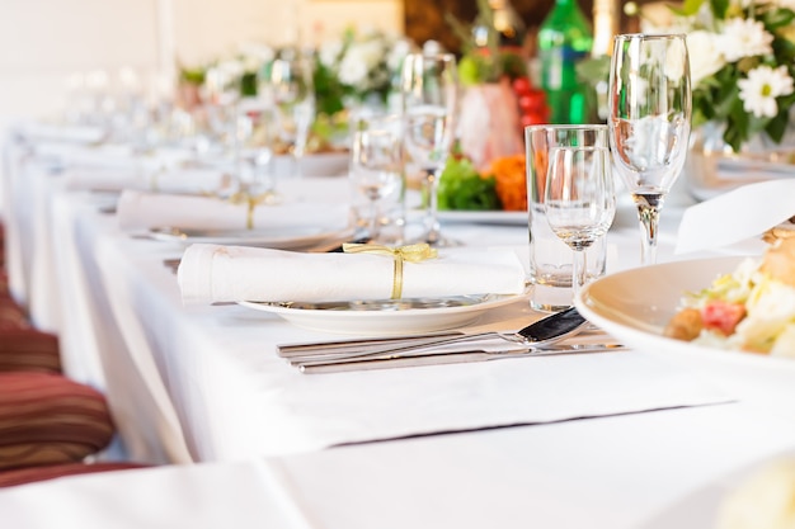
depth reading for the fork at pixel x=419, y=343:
115 cm
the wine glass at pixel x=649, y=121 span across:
6 cm
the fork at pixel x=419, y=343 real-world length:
21 cm
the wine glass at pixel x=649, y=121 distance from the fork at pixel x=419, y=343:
23 cm
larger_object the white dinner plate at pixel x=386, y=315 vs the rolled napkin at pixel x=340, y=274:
the rolled napkin
